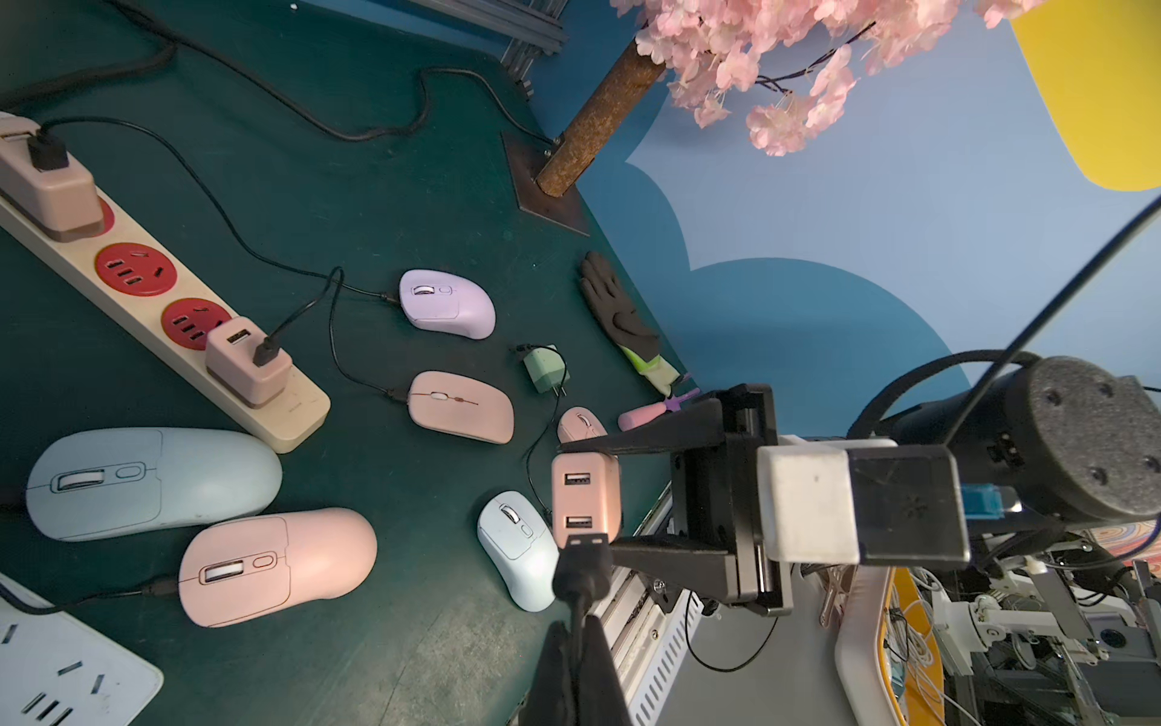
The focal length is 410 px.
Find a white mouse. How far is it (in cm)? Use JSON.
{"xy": [514, 533], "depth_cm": 36.5}
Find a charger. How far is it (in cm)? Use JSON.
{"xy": [256, 379], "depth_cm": 24.5}
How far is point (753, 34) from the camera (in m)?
0.403
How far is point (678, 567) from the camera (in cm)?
19.2
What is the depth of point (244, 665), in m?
0.250
